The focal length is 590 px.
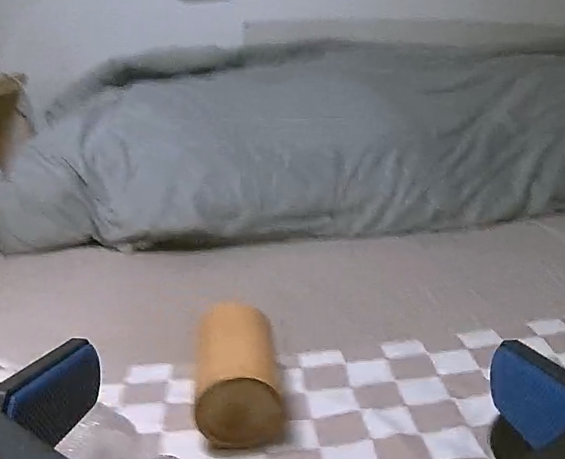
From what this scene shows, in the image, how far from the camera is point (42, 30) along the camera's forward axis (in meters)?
1.343

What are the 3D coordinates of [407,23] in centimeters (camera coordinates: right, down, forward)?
(31.7, -52.4, 142.4)

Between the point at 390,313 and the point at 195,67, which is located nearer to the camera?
the point at 390,313

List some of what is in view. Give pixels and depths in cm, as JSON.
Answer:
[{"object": "checkered cloth", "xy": [377, 437], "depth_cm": 43.4}]

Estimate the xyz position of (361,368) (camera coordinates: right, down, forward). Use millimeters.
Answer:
(71, 127, 529)

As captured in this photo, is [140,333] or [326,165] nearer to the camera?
[140,333]

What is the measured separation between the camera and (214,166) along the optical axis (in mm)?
1078

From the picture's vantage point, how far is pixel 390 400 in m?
0.480

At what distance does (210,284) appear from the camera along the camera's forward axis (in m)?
0.932

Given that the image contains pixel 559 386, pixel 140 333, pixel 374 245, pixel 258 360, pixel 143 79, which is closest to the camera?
pixel 559 386

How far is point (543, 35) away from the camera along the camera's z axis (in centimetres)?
143.5

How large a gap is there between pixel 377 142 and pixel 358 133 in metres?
0.042

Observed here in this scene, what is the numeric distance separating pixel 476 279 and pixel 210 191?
487 mm

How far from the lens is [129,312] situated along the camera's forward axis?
83.1cm

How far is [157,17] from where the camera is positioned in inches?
53.84

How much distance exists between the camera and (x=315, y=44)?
4.507ft

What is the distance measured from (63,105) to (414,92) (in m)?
0.789

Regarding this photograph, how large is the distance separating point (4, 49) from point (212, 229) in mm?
788
